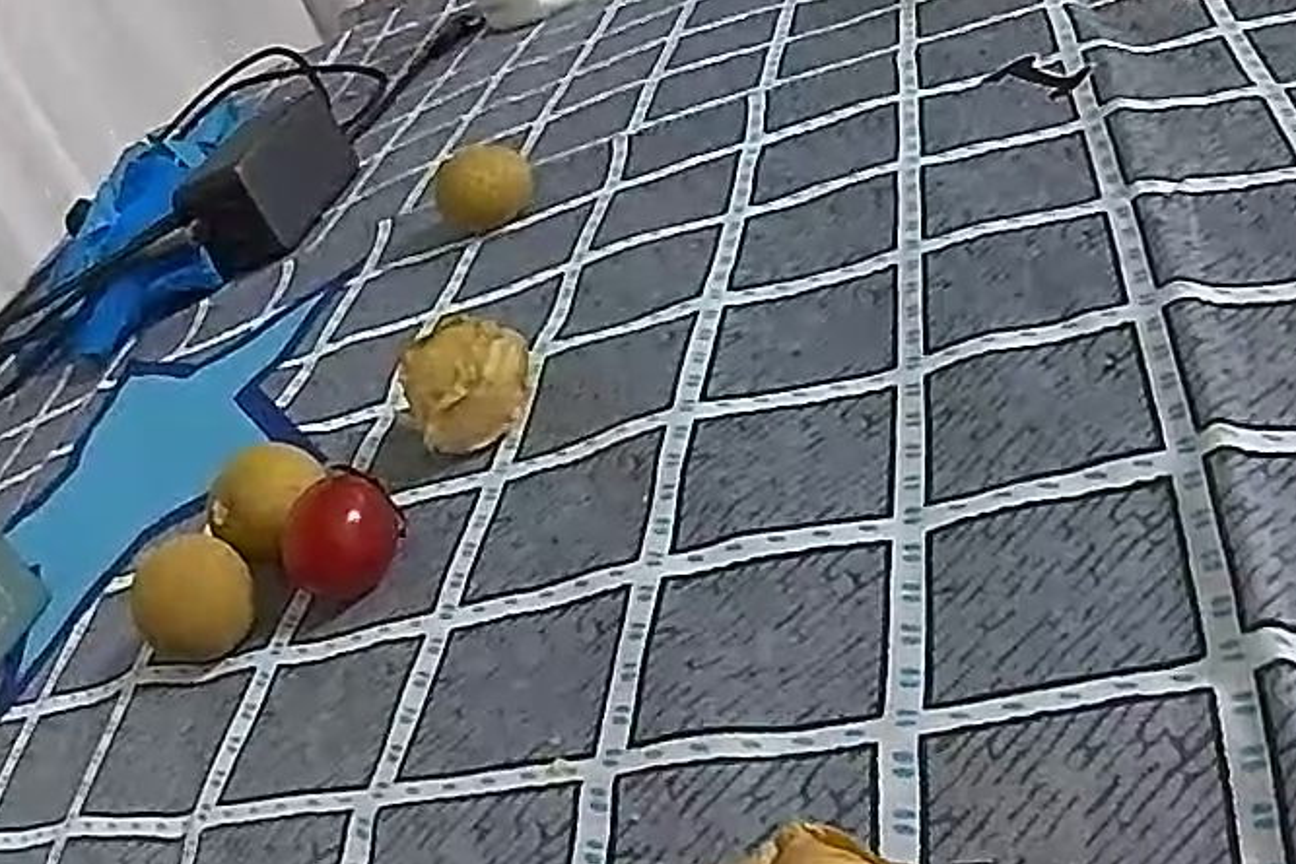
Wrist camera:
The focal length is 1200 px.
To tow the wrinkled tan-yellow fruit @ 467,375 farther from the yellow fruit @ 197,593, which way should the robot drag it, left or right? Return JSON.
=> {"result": "right"}
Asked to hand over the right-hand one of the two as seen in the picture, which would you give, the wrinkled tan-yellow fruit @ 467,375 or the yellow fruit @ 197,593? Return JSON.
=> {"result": "the wrinkled tan-yellow fruit"}
